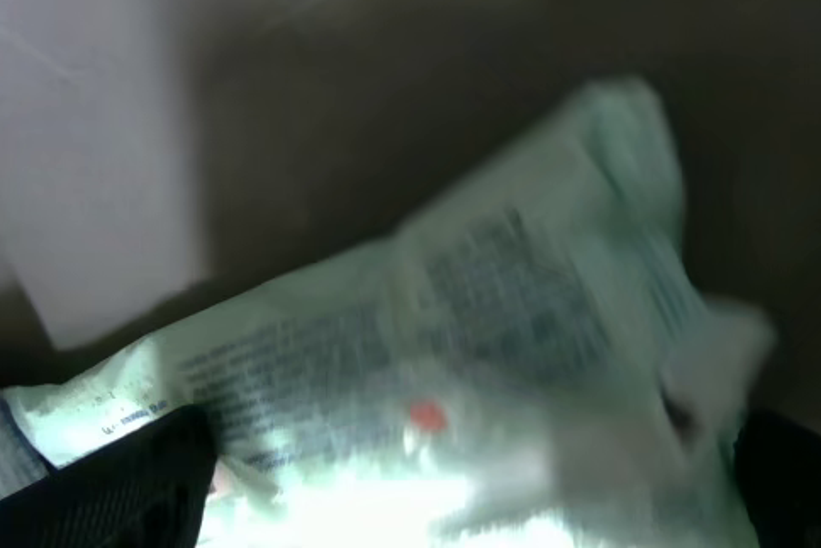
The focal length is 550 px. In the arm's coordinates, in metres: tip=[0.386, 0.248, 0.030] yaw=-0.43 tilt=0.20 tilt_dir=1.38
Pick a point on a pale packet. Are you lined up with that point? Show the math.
Pale packet: at (482, 318)
Going straight down, the gripper lands at: (464, 438)
Gap right in the image ≈ 0.003 m
Gap up in the image ≈ 0.023 m
Image right, in the arm's axes = (cos(yaw), sin(yaw)) = (cos(-0.43), sin(-0.43)) = (0.909, -0.417)
Image up, in the arm's axes = (-sin(yaw), cos(yaw)) = (0.417, 0.909)
Move = gap right × image right + gap up × image up = 0.003 × (0.909, -0.417) + 0.023 × (0.417, 0.909) = (0.012, 0.020) m
Target = tip + move = (0.386, 0.248) + (0.012, 0.020) = (0.398, 0.268) m
Distance to move = √(0.012² + 0.020²) = 0.023 m
Lined up (within 0.02 m)? 0.023 ≥ 0.02, so no
